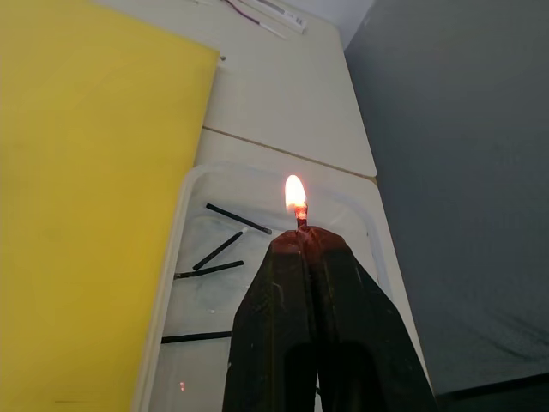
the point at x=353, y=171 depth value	39 cm
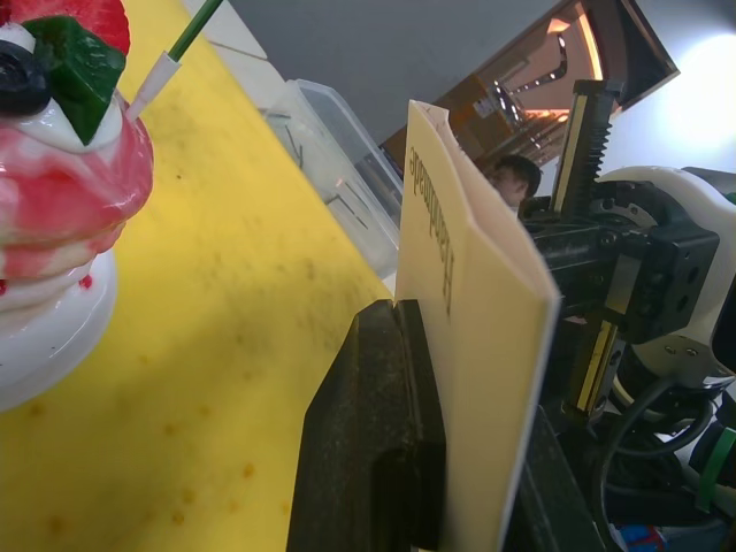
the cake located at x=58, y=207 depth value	11 cm
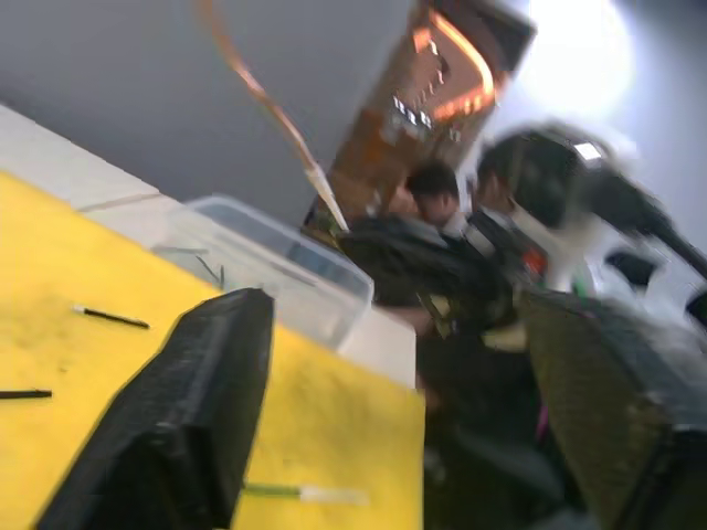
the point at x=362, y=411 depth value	34 cm
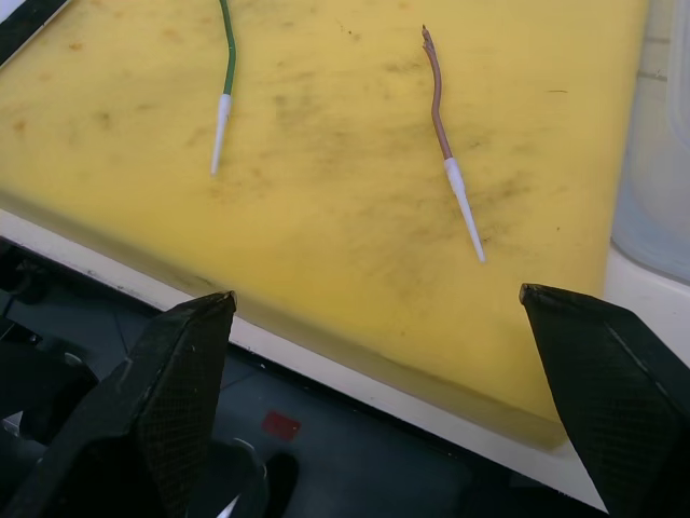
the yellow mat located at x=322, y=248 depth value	15 cm
